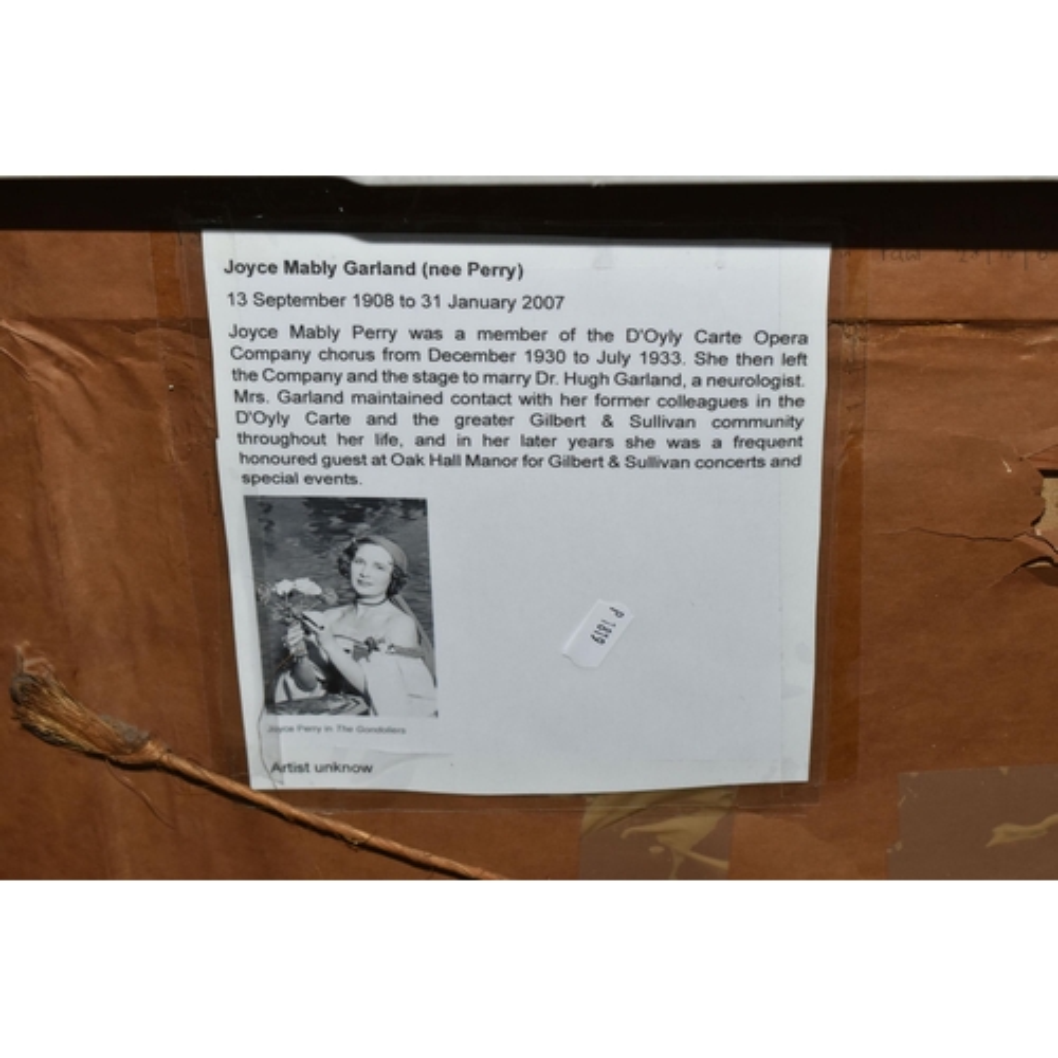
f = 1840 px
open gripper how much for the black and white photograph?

Approximately 52 mm

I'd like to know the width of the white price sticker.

Approximately 12 mm

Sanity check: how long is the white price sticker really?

Approximately 23 mm

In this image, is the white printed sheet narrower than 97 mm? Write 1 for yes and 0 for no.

0

